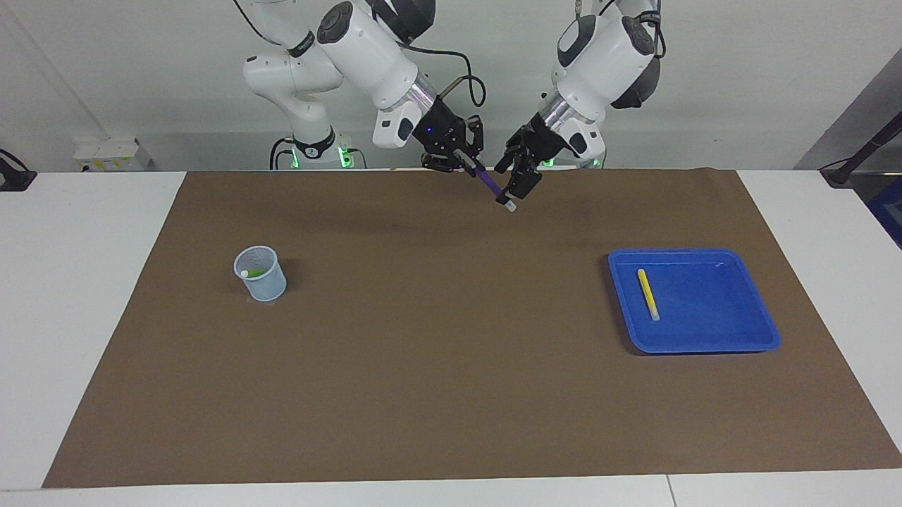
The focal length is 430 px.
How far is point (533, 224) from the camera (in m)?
1.14
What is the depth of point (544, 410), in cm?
86.0
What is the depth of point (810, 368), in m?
0.92
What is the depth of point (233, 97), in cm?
173.6
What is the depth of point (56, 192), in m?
1.17
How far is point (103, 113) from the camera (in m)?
1.75
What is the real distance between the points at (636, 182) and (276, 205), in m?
1.00
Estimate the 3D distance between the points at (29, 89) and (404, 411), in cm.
196.9
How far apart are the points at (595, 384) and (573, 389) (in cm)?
4.9
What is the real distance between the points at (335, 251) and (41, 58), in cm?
145.1
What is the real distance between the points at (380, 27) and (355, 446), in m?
0.72
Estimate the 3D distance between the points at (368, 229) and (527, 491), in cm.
69.0
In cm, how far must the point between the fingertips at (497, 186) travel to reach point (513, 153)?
6.9
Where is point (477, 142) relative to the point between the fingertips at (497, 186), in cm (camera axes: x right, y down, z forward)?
-4.5, -6.5, -8.4
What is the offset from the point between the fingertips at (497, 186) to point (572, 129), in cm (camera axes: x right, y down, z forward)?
10.0, -6.5, -16.0
